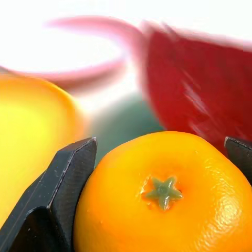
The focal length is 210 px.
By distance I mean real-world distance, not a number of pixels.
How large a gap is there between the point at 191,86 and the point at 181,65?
0.017m

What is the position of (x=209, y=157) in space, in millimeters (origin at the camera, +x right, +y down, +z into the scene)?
(30, 11, 73)

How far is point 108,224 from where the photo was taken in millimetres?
63

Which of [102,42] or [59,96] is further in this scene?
[102,42]

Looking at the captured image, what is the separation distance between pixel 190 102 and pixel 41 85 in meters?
0.162

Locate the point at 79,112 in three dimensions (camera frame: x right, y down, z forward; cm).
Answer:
(-4.6, -1.3, 20.7)

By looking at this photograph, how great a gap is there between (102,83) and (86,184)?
0.186 metres

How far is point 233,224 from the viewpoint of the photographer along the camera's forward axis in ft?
0.191

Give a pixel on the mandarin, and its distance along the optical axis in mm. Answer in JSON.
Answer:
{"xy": [168, 196], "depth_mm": 67}

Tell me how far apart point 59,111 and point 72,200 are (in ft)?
0.499

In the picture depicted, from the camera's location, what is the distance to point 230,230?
57 mm

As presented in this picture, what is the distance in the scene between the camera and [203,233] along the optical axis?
0.186ft

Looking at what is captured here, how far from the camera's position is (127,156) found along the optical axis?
7.9cm

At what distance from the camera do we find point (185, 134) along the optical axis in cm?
8.6

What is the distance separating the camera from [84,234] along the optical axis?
0.215ft

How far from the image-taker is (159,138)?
85mm

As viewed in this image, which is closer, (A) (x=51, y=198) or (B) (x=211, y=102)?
(A) (x=51, y=198)
